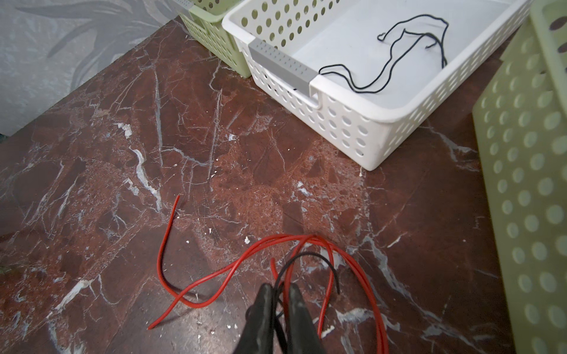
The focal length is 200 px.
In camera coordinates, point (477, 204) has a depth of 0.160 m.
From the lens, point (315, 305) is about 0.157 m away.
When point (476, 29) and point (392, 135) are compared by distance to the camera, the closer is point (392, 135).
